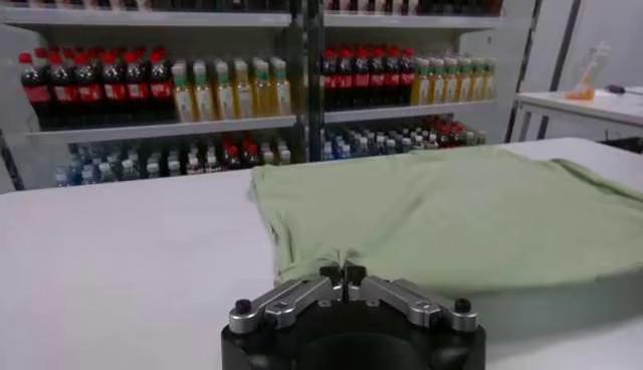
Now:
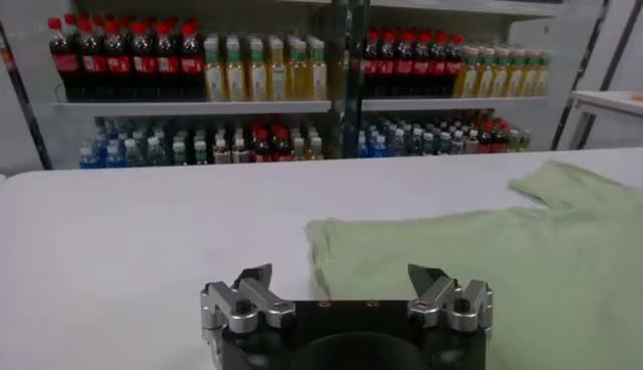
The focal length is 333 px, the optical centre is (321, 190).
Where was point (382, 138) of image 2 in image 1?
[347, 147]
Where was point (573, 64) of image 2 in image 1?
[514, 70]
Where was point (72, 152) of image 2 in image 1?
[47, 179]
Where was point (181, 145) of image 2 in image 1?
[155, 166]
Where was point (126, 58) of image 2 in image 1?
[96, 87]
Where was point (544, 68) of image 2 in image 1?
[490, 74]
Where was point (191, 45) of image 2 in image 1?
[159, 71]
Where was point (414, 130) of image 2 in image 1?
[377, 137]
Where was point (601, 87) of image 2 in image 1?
[550, 88]
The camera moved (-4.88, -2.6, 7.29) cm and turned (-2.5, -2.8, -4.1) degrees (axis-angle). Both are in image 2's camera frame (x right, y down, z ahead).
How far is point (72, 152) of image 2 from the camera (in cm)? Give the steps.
Same point in image 1: (47, 179)
Lens distortion: small
With the camera's turn undone = (47, 179) rotated by (2.5, 2.8, 4.1) degrees = (74, 147)
Shift in y = 147 - 152 = -5 px, too small to triangulate
Depth by eye ≈ 124.3 cm
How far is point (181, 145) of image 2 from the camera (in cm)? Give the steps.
Same point in image 1: (155, 166)
Lens distortion: small
With the camera's turn undone = (155, 166) rotated by (2.5, 2.8, 4.1) degrees = (177, 141)
Shift in x = 177 - 181 = -4 px, too small to triangulate
Depth by eye ≈ 118.5 cm
